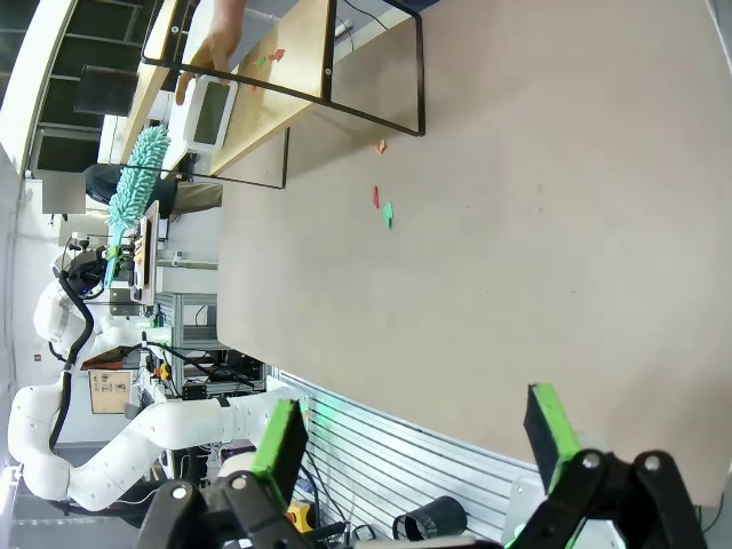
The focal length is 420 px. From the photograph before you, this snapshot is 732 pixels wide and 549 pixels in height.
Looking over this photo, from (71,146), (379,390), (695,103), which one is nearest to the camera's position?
(695,103)

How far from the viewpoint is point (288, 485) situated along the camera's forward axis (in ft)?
0.357

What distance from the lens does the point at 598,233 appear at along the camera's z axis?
0.330 meters

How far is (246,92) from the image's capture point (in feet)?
1.998

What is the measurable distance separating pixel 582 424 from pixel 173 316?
282.4cm

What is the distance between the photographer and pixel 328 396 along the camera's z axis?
91.5 cm

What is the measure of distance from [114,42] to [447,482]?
20.234ft

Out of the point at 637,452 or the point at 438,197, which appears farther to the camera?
the point at 438,197

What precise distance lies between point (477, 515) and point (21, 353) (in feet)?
19.688

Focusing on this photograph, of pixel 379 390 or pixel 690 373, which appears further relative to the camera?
pixel 379 390

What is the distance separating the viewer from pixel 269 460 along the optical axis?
0.340 ft

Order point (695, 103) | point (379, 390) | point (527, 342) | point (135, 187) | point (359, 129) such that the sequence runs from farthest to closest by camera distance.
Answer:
point (135, 187) > point (359, 129) > point (379, 390) > point (527, 342) > point (695, 103)

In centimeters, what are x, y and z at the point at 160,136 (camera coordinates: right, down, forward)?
(-47.0, -35.8, 87.5)

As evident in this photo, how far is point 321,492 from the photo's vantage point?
0.917 metres

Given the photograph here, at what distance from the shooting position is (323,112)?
0.742 meters

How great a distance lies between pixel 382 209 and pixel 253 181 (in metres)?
0.532

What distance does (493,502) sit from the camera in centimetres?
55.5

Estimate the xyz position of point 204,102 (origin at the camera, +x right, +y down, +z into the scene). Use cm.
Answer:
(-26.2, -31.5, 63.1)

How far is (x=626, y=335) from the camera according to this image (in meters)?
0.304

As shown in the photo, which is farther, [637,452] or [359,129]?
[359,129]

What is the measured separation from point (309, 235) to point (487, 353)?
43.5 centimetres

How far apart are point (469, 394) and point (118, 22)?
6.270m

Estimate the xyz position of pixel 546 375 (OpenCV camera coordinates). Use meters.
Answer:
(0.181, 0.085, 0.367)
